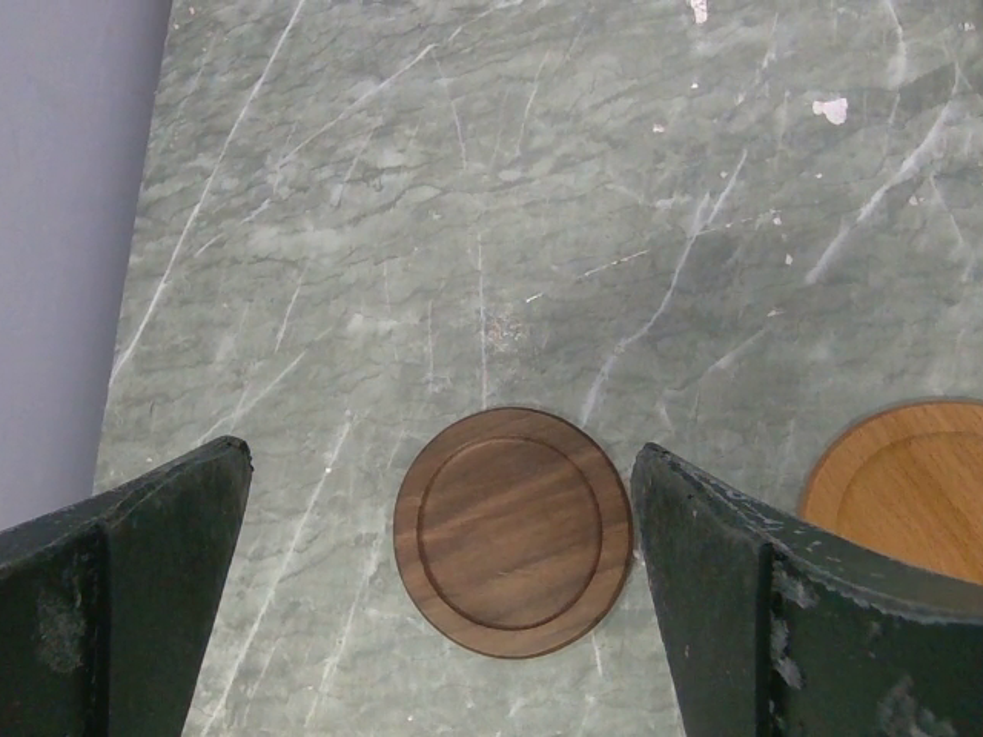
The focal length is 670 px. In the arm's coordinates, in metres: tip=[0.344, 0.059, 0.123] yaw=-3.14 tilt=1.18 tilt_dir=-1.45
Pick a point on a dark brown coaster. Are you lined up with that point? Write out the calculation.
Dark brown coaster: pixel (513, 532)
Going straight down, the gripper lands at: (527, 495)
Gap right in the image ≈ -0.005 m
Gap up in the image ≈ -0.013 m
Image right, in the arm's axes = (cos(yaw), sin(yaw)) = (cos(-3.14), sin(-3.14)) = (-1.000, -0.002)
Image up, in the arm's axes = (-sin(yaw), cos(yaw)) = (0.002, -1.000)
Move = gap right × image right + gap up × image up = -0.005 × (-1.000, -0.002) + (-0.013) × (0.002, -1.000) = (0.005, 0.013) m
Target = tip + move = (0.344, 0.059) + (0.005, 0.013) = (0.349, 0.072) m
Length of the move = √(0.005² + 0.013²) = 0.014 m
Lined up (within 0.02 m)? 0.014 < 0.02, so yes
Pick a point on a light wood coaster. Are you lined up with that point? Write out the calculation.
Light wood coaster: pixel (966, 498)
Going straight down, the gripper lands at: (527, 495)
Gap right in the image ≈ 0.139 m
Gap up in the image ≈ -0.003 m
Image right, in the arm's axes = (cos(yaw), sin(yaw)) = (cos(-3.14), sin(-3.14)) = (-1.000, -0.002)
Image up, in the arm's axes = (-sin(yaw), cos(yaw)) = (0.002, -1.000)
Move = gap right × image right + gap up × image up = 0.139 × (-1.000, -0.002) + (-0.003) × (0.002, -1.000) = (-0.139, 0.003) m
Target = tip + move = (0.344, 0.059) + (-0.139, 0.003) = (0.205, 0.062) m
Length of the move = √((-0.139)² + 0.003²) = 0.139 m
Lined up (within 0.02 m)? 0.139 ≥ 0.02, so no
